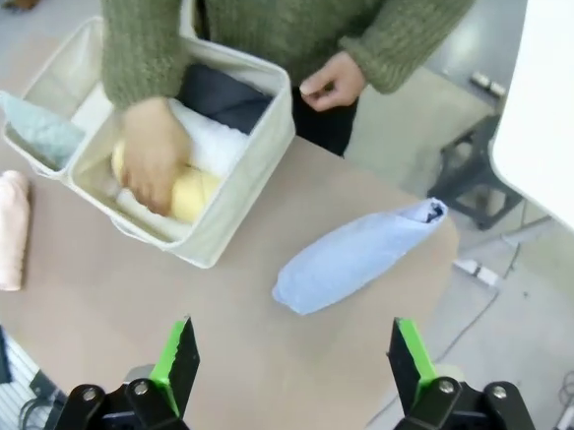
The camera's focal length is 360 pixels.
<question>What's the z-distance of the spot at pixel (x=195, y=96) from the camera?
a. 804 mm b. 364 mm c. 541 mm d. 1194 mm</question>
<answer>c</answer>
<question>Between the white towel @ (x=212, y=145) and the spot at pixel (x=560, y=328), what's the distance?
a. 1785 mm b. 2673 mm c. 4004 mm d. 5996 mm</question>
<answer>a</answer>
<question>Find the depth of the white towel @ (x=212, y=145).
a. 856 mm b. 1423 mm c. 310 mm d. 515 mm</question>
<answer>d</answer>
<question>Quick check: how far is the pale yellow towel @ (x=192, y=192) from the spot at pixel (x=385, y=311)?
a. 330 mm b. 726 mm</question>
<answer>a</answer>
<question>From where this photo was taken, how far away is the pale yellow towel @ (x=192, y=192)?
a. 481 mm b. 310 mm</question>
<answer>a</answer>
